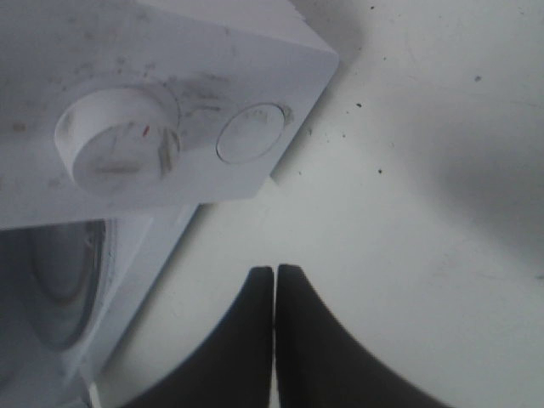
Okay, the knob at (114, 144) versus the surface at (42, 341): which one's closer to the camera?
The knob at (114, 144).
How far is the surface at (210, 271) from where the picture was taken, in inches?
11.5 inches.
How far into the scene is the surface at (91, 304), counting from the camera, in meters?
0.315 meters.
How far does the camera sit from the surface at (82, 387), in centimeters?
40.6 centimeters.
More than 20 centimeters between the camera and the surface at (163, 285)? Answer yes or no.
Yes.
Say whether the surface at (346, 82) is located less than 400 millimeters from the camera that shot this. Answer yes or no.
Yes.
